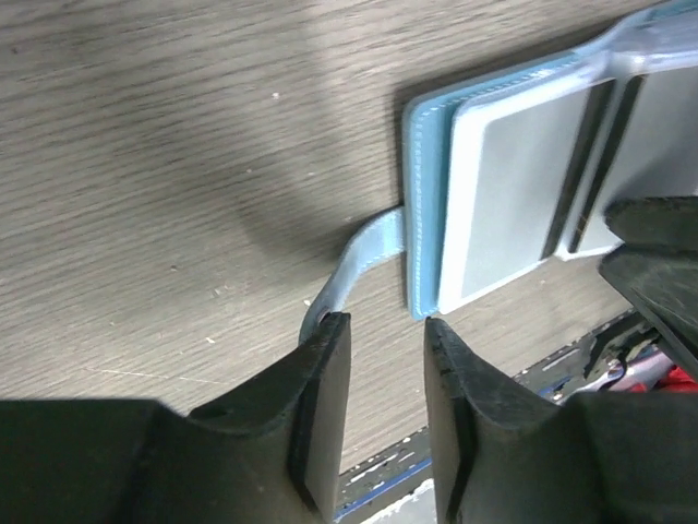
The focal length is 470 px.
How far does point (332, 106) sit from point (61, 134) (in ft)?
0.20

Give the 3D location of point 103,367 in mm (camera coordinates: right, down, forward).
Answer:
(-73, 32, 148)

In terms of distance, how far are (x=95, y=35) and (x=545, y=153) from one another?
0.13 m

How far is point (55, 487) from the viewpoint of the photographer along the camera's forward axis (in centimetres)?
3.2

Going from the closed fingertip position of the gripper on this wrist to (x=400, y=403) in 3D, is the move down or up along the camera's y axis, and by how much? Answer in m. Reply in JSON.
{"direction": "down", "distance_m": 0.061}

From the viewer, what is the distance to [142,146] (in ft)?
0.36

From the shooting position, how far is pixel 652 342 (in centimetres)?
40.4

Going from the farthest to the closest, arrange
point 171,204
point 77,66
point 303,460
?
point 171,204
point 77,66
point 303,460

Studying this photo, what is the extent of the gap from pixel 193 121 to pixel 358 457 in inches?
9.43

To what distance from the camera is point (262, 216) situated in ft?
0.45

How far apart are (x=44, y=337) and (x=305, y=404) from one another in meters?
0.09

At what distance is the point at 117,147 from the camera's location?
107 mm

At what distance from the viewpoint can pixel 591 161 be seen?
0.16m

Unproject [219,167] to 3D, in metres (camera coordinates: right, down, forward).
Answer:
(-0.032, -0.024, 0.121)

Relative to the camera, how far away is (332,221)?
0.15 m

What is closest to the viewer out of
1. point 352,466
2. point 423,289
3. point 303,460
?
point 303,460

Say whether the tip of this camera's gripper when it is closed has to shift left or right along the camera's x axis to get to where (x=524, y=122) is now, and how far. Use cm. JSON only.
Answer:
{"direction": "right", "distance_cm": 4.1}

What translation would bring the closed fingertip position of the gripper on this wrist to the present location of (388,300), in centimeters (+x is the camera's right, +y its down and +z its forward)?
(0.5, -0.3, 4.4)

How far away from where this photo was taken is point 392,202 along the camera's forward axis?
6.18 inches

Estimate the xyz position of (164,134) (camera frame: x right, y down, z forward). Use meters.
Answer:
(-0.041, -0.029, 0.110)

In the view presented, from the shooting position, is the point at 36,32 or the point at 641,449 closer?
the point at 641,449

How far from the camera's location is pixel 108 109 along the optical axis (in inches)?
3.99

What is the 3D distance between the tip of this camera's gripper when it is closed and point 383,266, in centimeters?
3.2

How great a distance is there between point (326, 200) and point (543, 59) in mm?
77

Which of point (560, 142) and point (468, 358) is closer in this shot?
point (468, 358)

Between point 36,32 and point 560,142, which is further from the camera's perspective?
point 560,142

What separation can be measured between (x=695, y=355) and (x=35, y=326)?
20.2 centimetres
